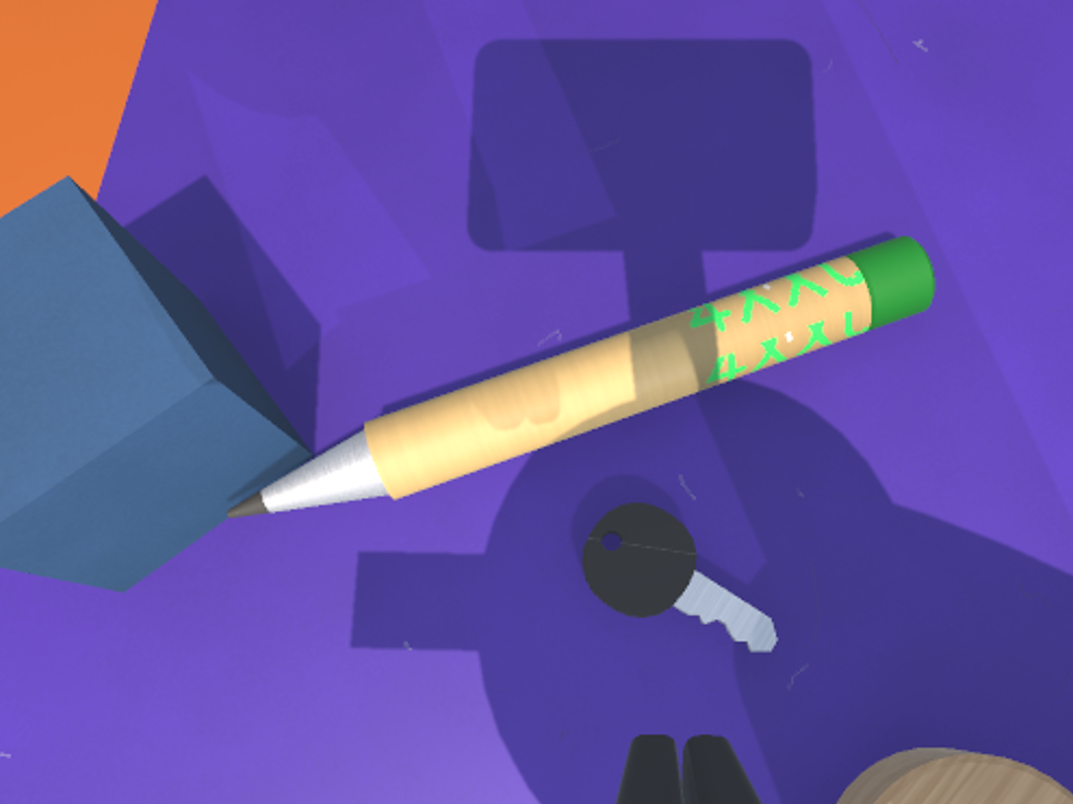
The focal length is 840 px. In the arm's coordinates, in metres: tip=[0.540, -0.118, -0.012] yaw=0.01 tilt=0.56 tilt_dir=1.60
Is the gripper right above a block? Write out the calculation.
Block: pixel (83, 402)
Going straight down, the gripper lands at: (659, 754)
Offset right in the picture ~ -0.089 m
Offset up in the picture ~ 0.052 m
Picture right, in the arm's axes = (cos(yaw), sin(yaw)) = (cos(0.01), sin(0.01)) = (1.000, 0.010)
Picture up, in the arm's axes = (-sin(yaw), cos(yaw)) = (-0.010, 1.000)
Move = offset right * picture right + offset up * picture up = -0.089 * (1.000, 0.010) + 0.052 * (-0.010, 1.000) = (-0.090, 0.051) m
Target = tip + move = (0.540, -0.118) + (-0.090, 0.051) = (0.450, -0.067) m
Length of the move = sqrt((-0.090)**2 + 0.051**2) = 0.103 m
Lined up (within 0.02 m)? 0.103 >= 0.02, so no
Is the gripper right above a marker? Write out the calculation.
Marker: pixel (612, 380)
Going straight down, the gripper lands at: (659, 754)
Offset right in the picture ~ -0.010 m
Offset up in the picture ~ 0.068 m
Picture right, in the arm's axes = (cos(yaw), sin(yaw)) = (cos(0.01), sin(0.01)) = (1.000, 0.010)
Picture up, in the arm's axes = (-sin(yaw), cos(yaw)) = (-0.010, 1.000)
Move = offset right * picture right + offset up * picture up = -0.010 * (1.000, 0.010) + 0.068 * (-0.010, 1.000) = (-0.011, 0.068) m
Target = tip + move = (0.540, -0.118) + (-0.011, 0.068) = (0.529, -0.050) m
Length of the move = sqrt((-0.011)**2 + 0.068**2) = 0.069 m
Lined up (within 0.02 m)? 0.069 >= 0.02, so no
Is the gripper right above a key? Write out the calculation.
Key: pixel (664, 575)
Going straight down, the gripper lands at: (659, 754)
Offset right in the picture ~ 0.000 m
Offset up in the picture ~ 0.033 m
Picture right, in the arm's axes = (cos(yaw), sin(yaw)) = (cos(0.01), sin(0.01)) = (1.000, 0.010)
Picture up, in the arm's axes = (-sin(yaw), cos(yaw)) = (-0.010, 1.000)
Move = offset right * picture right + offset up * picture up = 0.000 * (1.000, 0.010) + 0.033 * (-0.010, 1.000) = (0.000, 0.033) m
Target = tip + move = (0.540, -0.118) + (0.000, 0.033) = (0.540, -0.085) m
Length of the move = sqrt(0.000**2 + 0.033**2) = 0.033 m
Lined up (within 0.02 m)? 0.033 >= 0.02, so no
